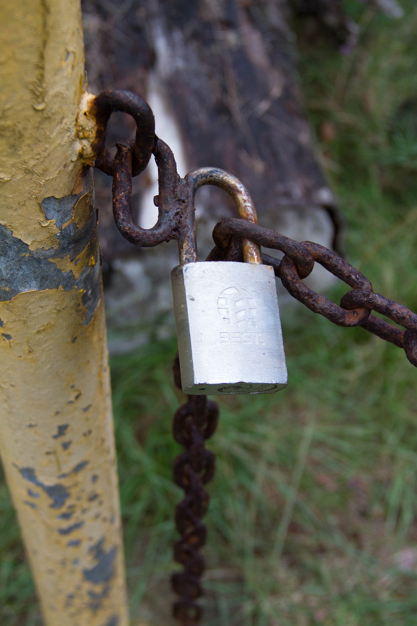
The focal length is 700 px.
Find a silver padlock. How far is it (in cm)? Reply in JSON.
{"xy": [229, 312], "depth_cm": 24.8}
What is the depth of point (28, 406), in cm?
26.8
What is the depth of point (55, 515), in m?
0.314
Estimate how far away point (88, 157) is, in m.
0.222
